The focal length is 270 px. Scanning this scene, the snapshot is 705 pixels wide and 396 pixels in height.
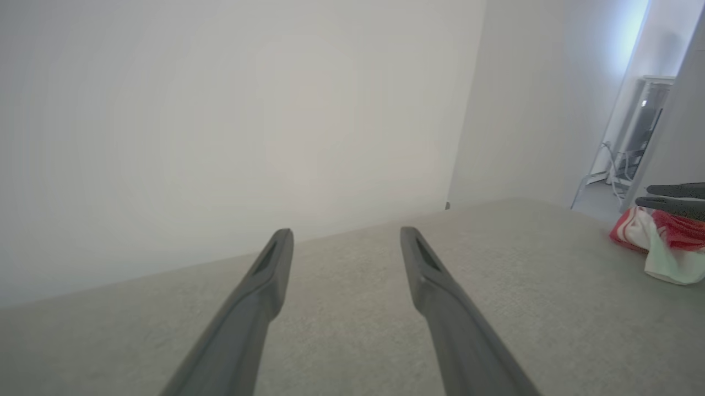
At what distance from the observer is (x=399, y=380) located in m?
0.181

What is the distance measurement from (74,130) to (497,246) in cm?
52.1

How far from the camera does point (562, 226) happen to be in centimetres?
42.0

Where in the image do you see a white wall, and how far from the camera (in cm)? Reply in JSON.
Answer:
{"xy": [221, 110], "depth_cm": 35.9}

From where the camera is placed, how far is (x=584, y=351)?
0.205 metres

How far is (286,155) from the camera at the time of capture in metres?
0.421

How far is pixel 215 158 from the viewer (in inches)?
14.89

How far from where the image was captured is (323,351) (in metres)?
0.201

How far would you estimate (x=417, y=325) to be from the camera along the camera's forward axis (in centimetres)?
22.5

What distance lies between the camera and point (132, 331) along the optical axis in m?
0.218

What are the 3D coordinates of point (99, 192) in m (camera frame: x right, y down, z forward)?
(-0.313, 0.005, 0.322)

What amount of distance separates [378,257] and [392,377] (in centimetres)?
14.8

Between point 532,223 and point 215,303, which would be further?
point 532,223

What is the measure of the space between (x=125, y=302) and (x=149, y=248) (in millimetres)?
143

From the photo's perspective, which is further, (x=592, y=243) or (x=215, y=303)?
(x=592, y=243)

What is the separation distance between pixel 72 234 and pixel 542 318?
0.530 m

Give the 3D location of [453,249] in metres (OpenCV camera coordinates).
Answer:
(0.127, 0.077, 0.338)
